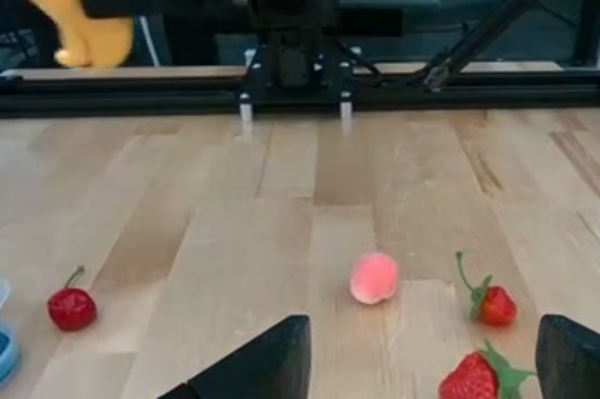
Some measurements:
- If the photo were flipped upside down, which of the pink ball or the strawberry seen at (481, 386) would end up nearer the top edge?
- The strawberry
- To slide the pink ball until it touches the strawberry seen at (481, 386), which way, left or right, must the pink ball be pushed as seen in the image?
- Right
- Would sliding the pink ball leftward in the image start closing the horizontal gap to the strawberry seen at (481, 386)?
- No
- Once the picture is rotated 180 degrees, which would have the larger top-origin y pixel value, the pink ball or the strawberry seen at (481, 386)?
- The pink ball
